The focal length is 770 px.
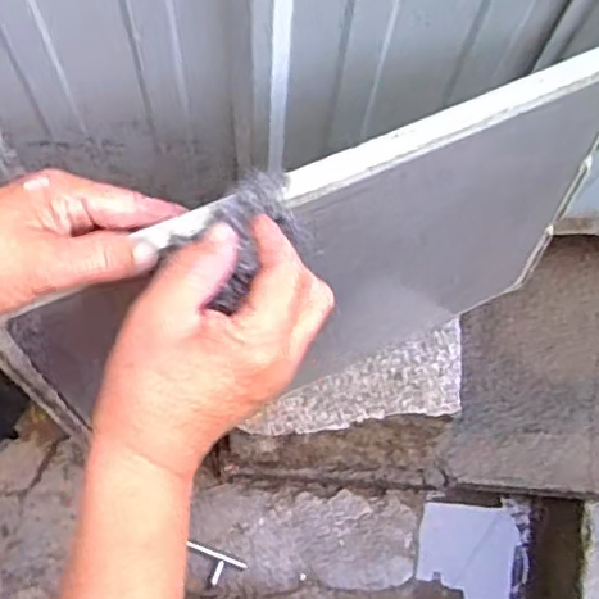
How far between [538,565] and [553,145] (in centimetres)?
62.3

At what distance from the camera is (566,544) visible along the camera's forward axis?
3.060ft

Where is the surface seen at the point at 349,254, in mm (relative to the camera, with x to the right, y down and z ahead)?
(33, -29, 500)

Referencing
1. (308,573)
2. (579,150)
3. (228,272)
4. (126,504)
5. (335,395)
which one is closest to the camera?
(126,504)

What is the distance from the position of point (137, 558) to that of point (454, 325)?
44.2cm

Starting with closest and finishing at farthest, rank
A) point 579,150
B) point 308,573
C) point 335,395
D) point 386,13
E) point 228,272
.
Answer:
point 228,272, point 386,13, point 579,150, point 335,395, point 308,573

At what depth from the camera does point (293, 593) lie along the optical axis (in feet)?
2.589

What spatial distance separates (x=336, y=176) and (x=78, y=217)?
13.6 cm

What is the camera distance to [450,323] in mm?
704

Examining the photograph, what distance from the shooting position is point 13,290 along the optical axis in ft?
1.172

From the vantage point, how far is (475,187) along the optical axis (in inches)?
19.64

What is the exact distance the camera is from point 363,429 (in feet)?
2.322

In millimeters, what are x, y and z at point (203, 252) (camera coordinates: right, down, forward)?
(-46, -23, 368)

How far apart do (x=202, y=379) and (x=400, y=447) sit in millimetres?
448

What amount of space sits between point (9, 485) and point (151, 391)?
53.3cm

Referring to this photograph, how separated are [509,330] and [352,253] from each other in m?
0.406

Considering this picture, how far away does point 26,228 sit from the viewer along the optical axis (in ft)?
1.173

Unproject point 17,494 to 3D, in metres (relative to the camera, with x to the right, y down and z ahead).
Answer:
(-0.294, 0.203, 0.796)

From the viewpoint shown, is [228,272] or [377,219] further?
[377,219]

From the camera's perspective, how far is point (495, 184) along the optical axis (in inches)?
19.98

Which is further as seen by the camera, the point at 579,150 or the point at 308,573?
the point at 308,573

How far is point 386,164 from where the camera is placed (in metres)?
0.422
